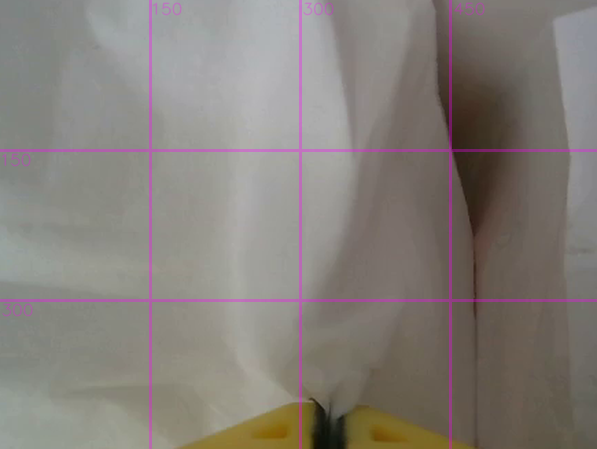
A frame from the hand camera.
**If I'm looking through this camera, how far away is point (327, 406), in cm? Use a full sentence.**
Measured from the camera, point (327, 406) is 8.6 centimetres away.

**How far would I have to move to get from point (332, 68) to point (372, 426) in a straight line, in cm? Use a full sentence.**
From point (332, 68) to point (372, 426) it is 5.5 centimetres.

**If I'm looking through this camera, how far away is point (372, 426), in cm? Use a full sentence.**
The photo places point (372, 426) at a depth of 8.1 centimetres.

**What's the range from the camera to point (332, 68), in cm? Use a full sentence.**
The z-distance from the camera to point (332, 68) is 8.3 centimetres.

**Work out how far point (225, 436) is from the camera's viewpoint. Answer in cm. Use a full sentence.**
The depth of point (225, 436) is 7.8 centimetres.

